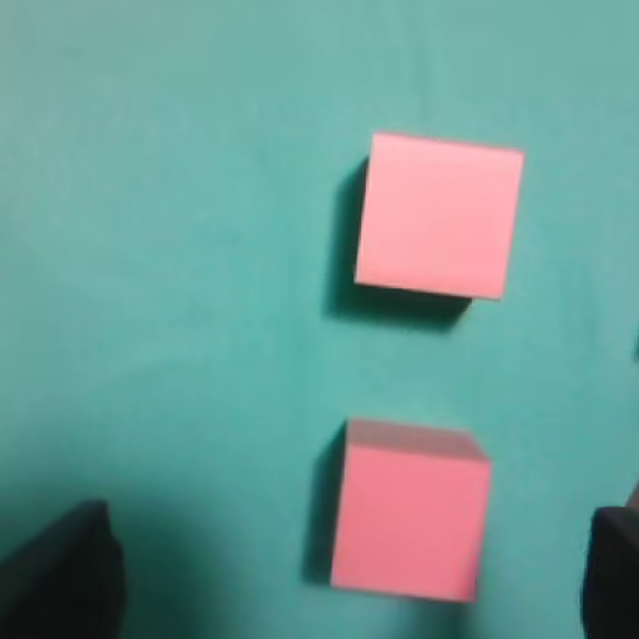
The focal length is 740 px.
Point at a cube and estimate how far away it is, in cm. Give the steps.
Location: (412, 509)
Endpoints: (339, 502), (482, 519)
Size in pixels = √((482 − 339)² + (519 − 502)²) = 144 px
Real size ≈ 3.0 cm
Depth = focal length × real size ÷ size in pixels = 740 × 3.0 ÷ 144 = 15.4 cm
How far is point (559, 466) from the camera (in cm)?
18.4
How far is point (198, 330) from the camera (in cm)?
18.0
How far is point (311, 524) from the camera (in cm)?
18.5
